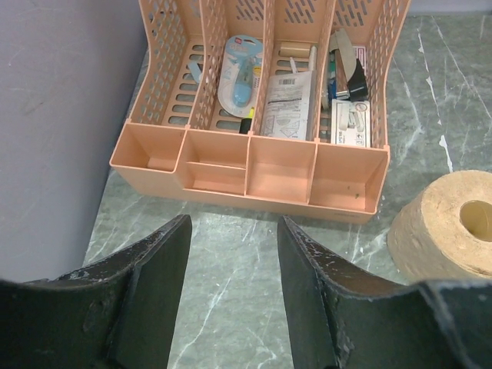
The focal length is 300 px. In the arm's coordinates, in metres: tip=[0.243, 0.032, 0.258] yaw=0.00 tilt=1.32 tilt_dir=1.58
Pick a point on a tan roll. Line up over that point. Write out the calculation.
Tan roll: at (440, 234)
Spot straight below the gripper: (256, 289)
Offset right in the picture: about 0.177 m
Offset up in the picture: about 0.036 m
Picture right, in the arm's axes = (cos(yaw), sin(yaw)) = (cos(0.00), sin(0.00)) = (1.000, 0.000)
Picture up, in the arm's axes = (-sin(yaw), cos(yaw)) = (0.000, 1.000)
Move = offset right * picture right + offset up * picture up = 0.177 * (1.000, 0.000) + 0.036 * (0.000, 1.000) = (0.177, 0.036) m
New position = tip + move = (0.243, 0.032) + (0.177, 0.036) = (0.420, 0.068) m
Distance to move = sqrt(0.177^2 + 0.036^2) = 0.181 m
Lined up already (within 0.02 m)? 0.181 >= 0.02, so no
